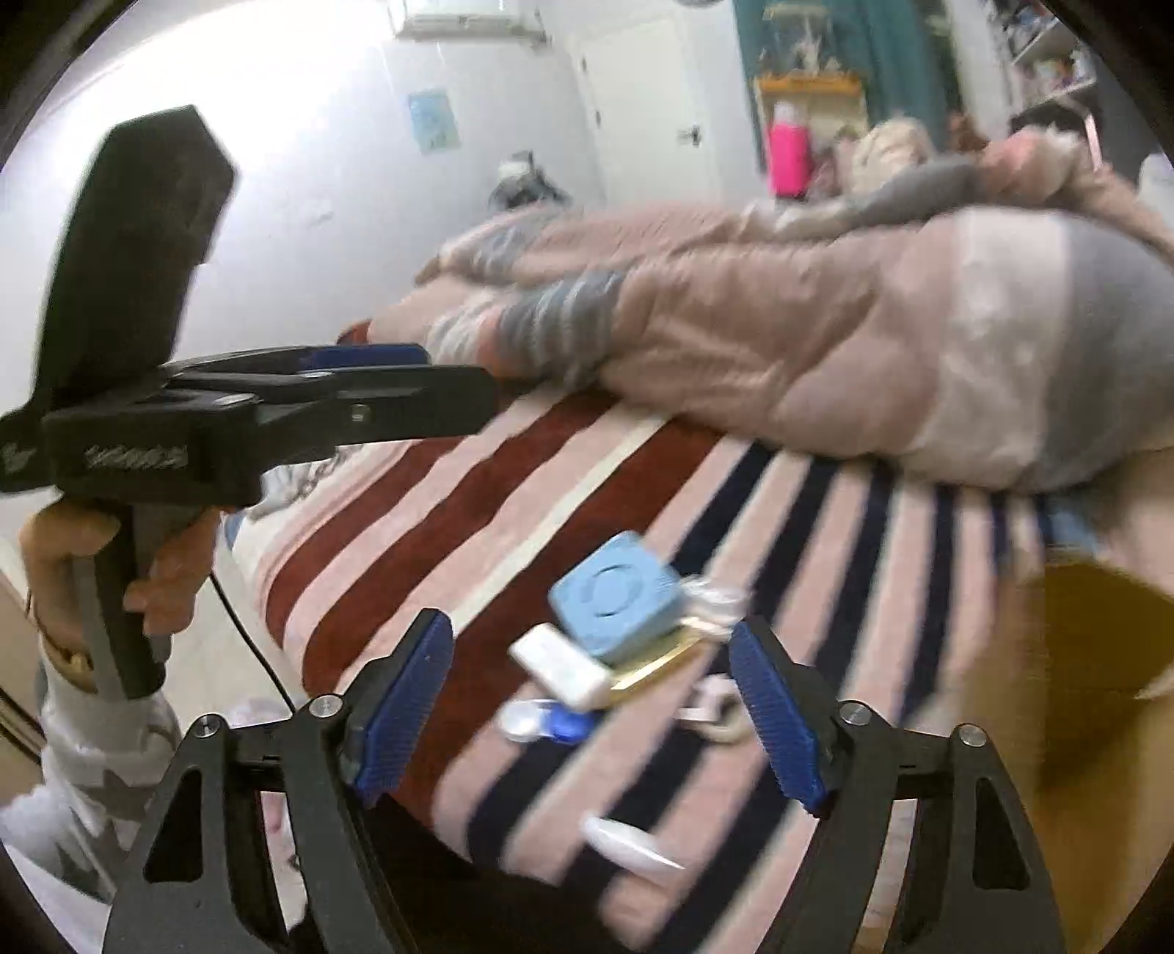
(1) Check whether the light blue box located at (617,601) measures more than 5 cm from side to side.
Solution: Yep
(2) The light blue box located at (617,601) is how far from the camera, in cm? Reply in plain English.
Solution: Relative to the camera, the light blue box located at (617,601) sits at a depth of 30.7 cm.
